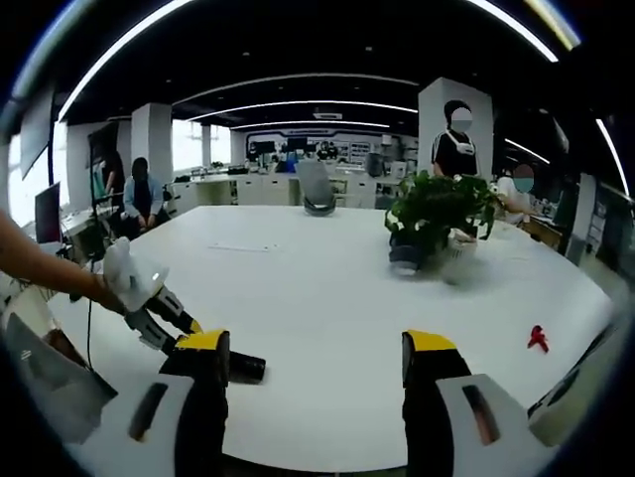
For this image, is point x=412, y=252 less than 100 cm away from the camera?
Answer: yes
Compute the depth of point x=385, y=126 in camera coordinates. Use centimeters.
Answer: 491.4 cm
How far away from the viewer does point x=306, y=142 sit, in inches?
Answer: 200.9 in
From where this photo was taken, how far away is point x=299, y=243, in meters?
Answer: 0.723 m
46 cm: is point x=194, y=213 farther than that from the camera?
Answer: yes
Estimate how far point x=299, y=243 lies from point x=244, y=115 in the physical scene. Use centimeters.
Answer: 578.2 cm
